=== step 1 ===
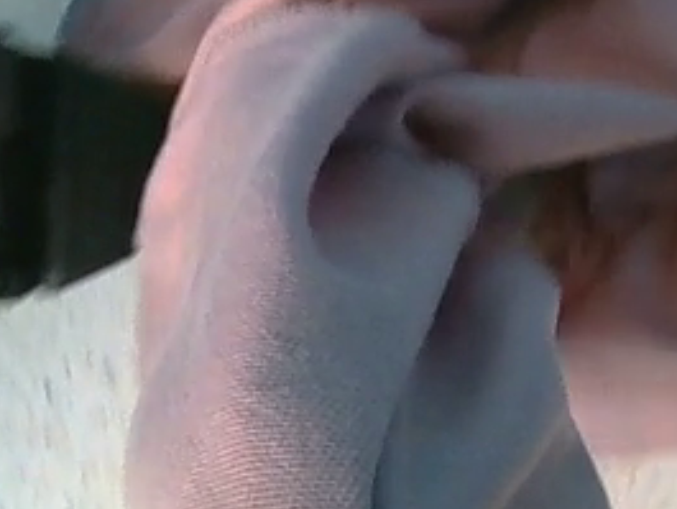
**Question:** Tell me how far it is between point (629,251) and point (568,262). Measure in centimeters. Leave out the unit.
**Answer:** 1.5

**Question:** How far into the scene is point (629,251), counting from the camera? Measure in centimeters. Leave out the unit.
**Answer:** 23.8

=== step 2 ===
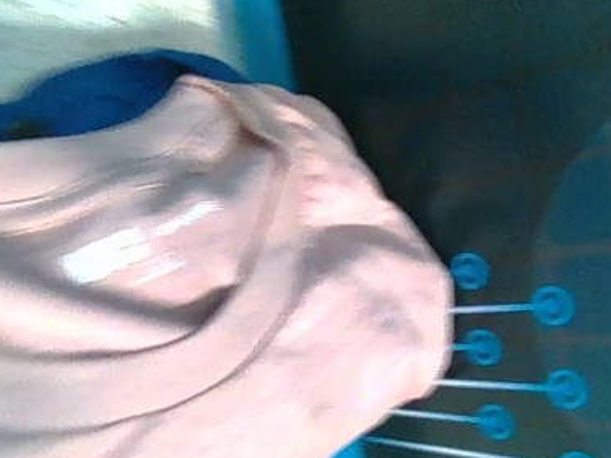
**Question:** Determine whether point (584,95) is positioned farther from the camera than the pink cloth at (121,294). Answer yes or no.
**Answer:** Yes.

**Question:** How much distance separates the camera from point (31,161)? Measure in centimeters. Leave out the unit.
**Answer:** 19.8

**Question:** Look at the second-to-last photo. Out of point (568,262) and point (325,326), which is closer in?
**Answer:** point (325,326)

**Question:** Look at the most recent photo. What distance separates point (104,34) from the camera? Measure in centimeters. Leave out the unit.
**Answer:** 29.3

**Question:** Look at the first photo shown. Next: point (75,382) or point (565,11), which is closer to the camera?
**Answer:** point (565,11)

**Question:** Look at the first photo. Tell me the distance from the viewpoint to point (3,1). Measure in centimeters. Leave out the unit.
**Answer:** 44.3

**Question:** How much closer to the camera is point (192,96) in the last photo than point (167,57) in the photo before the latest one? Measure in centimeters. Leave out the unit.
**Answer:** 8.6

